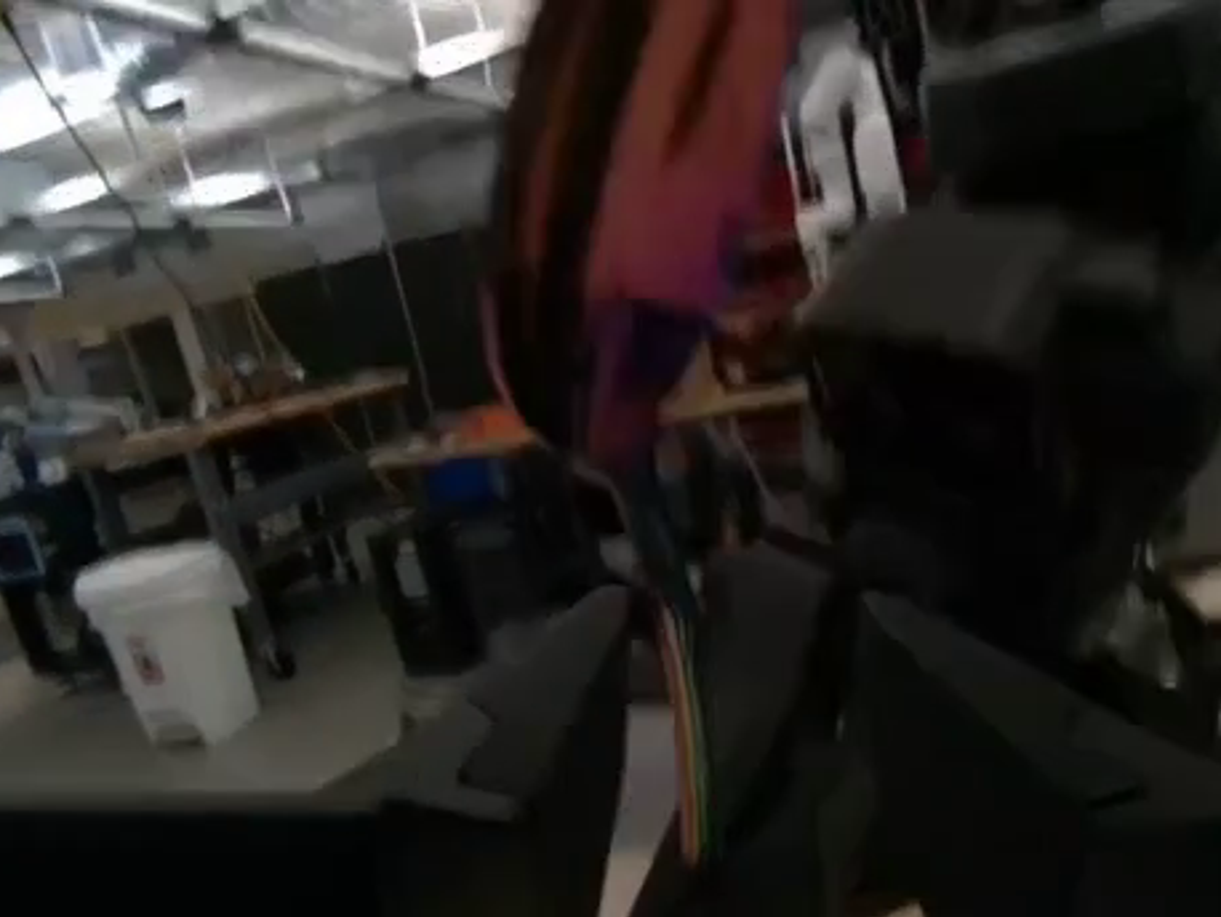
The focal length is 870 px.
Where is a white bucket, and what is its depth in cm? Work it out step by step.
Pixel: (174, 641)
Edges: (139, 550), (231, 734)
Size in the image = √((231 - 139)² + (734 - 550)²) = 206 px
Physical size ≈ 68.0 cm
Depth = focal length × physical size / size in the image = 870 × 68.0 / 206 = 287.2 cm
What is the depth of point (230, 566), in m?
2.898
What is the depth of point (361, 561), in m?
3.972
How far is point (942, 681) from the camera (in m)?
0.080
